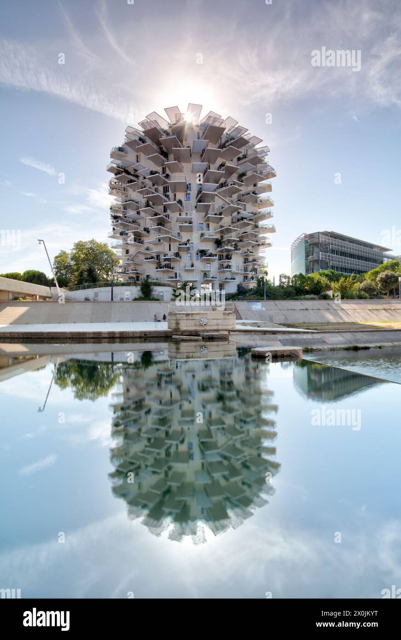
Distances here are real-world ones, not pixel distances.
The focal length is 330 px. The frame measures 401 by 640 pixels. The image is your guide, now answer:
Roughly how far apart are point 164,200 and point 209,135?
1168cm

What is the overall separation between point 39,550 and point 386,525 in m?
3.35

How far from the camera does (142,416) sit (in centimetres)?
646

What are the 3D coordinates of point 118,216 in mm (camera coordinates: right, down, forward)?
(-13459, -16955, 53656)

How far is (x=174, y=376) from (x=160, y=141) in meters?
47.2

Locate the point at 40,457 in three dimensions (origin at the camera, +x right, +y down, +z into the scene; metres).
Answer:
(-2.40, 2.06, 4.92)

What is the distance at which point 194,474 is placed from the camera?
4191 millimetres

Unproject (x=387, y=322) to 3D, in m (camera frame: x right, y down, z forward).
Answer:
(17.56, 0.24, 30.86)

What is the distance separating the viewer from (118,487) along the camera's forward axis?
3965mm

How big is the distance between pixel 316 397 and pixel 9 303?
110 ft

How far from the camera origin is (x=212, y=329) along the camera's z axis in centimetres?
2159

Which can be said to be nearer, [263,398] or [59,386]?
[263,398]

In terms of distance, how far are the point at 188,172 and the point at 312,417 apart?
49.5 metres

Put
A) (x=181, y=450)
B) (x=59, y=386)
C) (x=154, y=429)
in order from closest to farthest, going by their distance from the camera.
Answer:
(x=181, y=450) → (x=154, y=429) → (x=59, y=386)

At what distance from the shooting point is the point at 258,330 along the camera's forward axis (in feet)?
69.5

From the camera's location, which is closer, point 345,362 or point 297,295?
point 345,362

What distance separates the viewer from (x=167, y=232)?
48969 millimetres

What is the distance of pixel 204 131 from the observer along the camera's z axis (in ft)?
165

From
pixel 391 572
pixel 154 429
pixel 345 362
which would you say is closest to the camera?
pixel 391 572

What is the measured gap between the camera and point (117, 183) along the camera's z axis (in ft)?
184

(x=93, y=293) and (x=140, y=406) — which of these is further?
(x=93, y=293)

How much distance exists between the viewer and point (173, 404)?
7234mm
